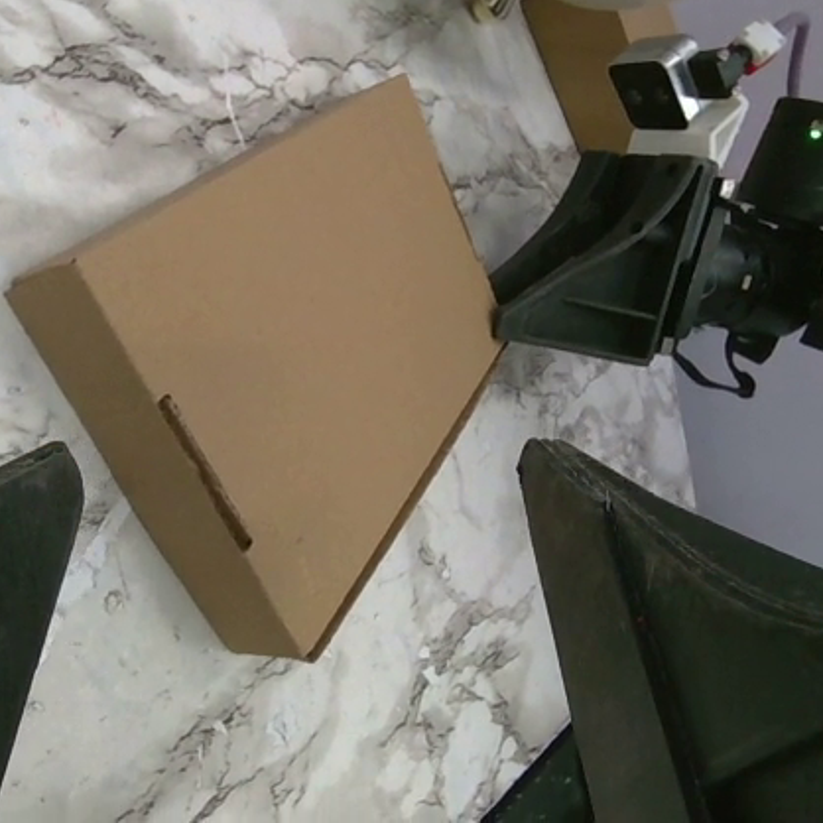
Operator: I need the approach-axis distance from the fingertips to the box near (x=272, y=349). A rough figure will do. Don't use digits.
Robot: Seven centimetres.
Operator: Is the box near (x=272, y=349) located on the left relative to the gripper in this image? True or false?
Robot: True.
